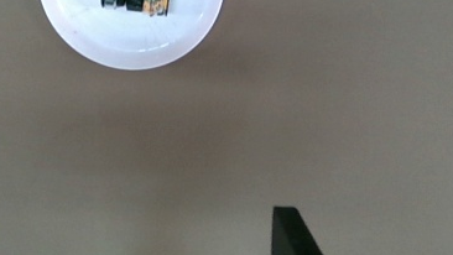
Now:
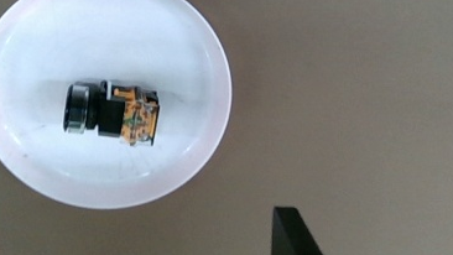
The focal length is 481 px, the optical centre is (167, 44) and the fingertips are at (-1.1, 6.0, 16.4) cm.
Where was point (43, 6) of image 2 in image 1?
out of view
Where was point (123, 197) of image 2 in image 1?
[148, 62]
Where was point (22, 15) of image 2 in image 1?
out of view
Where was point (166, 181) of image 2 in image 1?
[179, 49]
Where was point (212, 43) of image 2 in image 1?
out of view
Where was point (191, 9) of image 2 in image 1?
out of view
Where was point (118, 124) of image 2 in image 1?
[141, 0]
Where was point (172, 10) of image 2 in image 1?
out of view
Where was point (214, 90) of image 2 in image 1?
out of view
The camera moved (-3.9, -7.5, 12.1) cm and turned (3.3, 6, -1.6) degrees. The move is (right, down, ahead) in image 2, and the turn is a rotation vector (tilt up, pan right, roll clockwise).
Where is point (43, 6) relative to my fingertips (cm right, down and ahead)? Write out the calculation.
Match in image 1: out of view, so can't triangulate
Depth by eye ~ 33.8 cm
Right of the camera = (x - centre x) * depth / focal length = (43 - 167) * 33.8 / 481 = -8.7 cm
Down from the camera = (y - centre y) * depth / focal length = (6 - 44) * 33.8 / 481 = -2.7 cm
From the fingertips = (right, down, depth) - fingertips = (-8.7, -2.7, 33.8) - (-1.1, 6.0, 16.4) = (-7.6, -8.7, 17.4) cm
Between the fingers? no
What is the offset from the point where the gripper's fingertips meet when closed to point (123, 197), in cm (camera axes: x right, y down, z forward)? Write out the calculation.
Match in image 1: (148, 62)
Lens distortion: small
Without the rotation = (148, 62) rotated by (-3.3, -6, 1.6) degrees = (96, 89)
Disparity in y = 89 - 197 = -108 px
Pixels from centre = 89 - 44 = 45 px
Depth = (focal length * move down - pixels from centre * move ahead) / disparity = (481 * (-7.5) - 45 * 12.1) / (-108) = (-3607.5 - 544.5) / (-108) = -4152 / (-108) = 38.4 cm
Right of the camera = (x - centre x) * depth / focal length = (123 - 167) * 38.4 / 481 = -3.5 cm
Down from the camera = (y - centre y) * depth / focal length = (197 - 44) * 38.4 / 481 = 12.2 cm
From the fingertips = (right, down, depth) - fingertips = (-3.5, 12.2, 38.4) - (-1.1, 6.0, 16.4) = (-2.4, 6.2, 22.0) cm
Between the fingers? no
